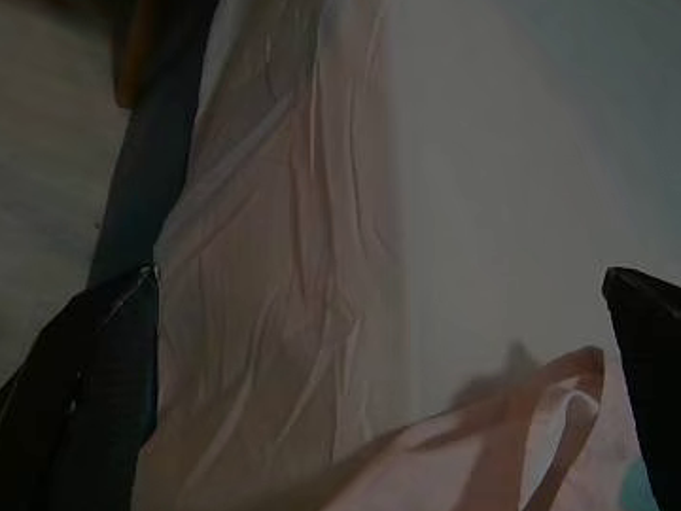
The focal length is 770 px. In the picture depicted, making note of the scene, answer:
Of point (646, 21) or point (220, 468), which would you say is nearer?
point (220, 468)

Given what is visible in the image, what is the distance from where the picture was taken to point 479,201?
1.667ft

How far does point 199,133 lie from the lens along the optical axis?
654mm

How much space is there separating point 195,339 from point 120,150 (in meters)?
0.447

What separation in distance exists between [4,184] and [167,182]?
0.694ft

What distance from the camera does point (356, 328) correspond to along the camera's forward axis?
42.0 centimetres

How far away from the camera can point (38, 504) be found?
0.229ft

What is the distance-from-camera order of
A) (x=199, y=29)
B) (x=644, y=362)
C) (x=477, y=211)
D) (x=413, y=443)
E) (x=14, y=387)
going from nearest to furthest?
(x=14, y=387)
(x=644, y=362)
(x=413, y=443)
(x=477, y=211)
(x=199, y=29)

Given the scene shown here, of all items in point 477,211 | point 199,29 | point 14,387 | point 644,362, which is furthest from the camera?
point 199,29

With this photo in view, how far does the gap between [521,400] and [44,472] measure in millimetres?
347

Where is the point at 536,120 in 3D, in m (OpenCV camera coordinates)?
(0.153, -0.106, 0.604)

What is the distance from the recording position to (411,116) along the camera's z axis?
0.497 m

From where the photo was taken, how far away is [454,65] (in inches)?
21.85

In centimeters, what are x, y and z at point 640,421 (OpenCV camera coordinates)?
(4.0, 2.2, 10.7)

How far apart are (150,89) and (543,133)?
44.9 cm

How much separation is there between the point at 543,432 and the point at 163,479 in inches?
8.80

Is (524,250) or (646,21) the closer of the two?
(524,250)

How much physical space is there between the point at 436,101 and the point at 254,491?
0.275m

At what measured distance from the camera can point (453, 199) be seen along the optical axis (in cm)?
49.1

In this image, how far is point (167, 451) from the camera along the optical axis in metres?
0.471

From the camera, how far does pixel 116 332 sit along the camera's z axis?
9.3 cm

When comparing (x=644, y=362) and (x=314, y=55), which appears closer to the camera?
(x=644, y=362)

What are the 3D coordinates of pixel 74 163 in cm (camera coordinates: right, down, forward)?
(-29.3, -10.0, 83.6)
